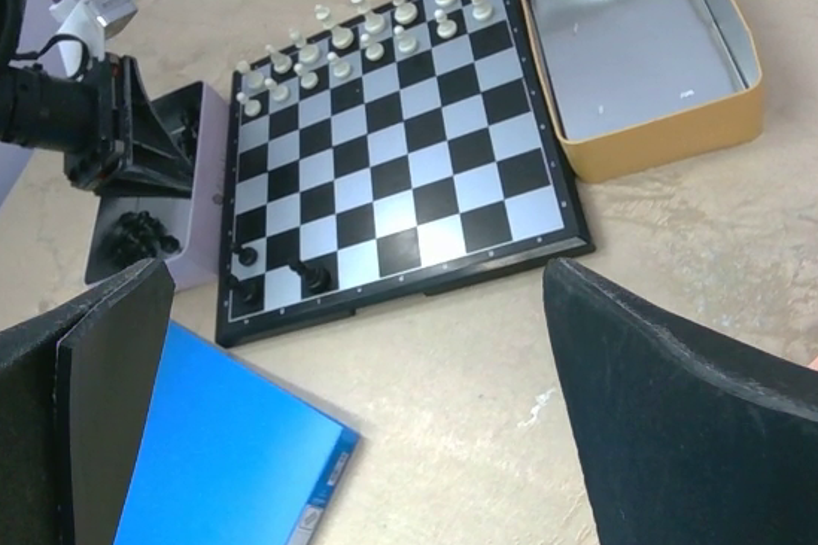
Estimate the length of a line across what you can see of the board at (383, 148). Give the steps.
Physical span ≈ 27.4 cm
Opposite edges: (224, 194), (545, 102)
Apparent span = sqrt((545 - 224)^2 + (194 - 102)^2) = 334 px
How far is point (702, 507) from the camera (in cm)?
8.1
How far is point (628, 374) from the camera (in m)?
0.104
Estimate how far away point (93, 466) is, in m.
0.107
